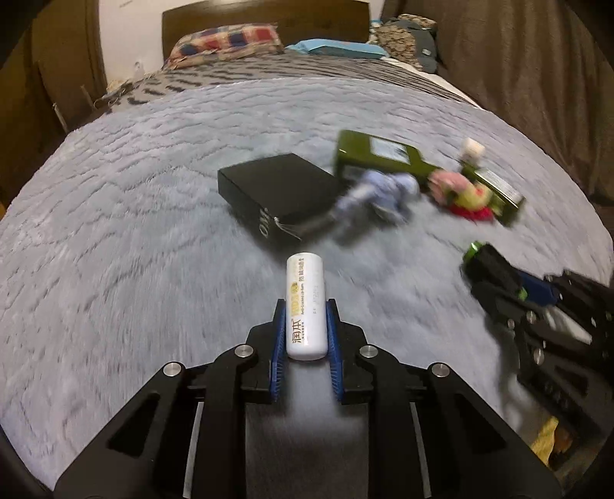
Side to side, the width of the white tube located at (306, 312) is about 2 centimeters.
The depth of the white tube located at (306, 312) is 10 centimeters.
The camera is separated from the grey fleece blanket located at (129, 269) by 13 centimeters.
